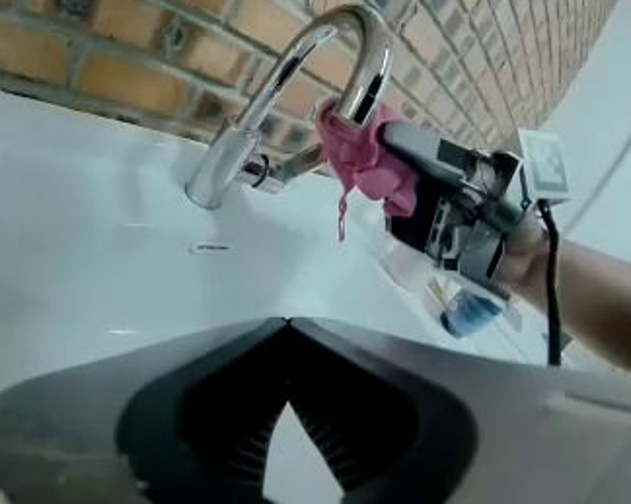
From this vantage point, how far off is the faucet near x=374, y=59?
5.9 in

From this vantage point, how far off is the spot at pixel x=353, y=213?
23.0 in

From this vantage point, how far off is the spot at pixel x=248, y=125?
10.6 in

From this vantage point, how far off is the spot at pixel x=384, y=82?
6.2 in

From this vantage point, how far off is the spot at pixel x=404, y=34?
14.0 in

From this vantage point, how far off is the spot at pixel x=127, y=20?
6.9 in

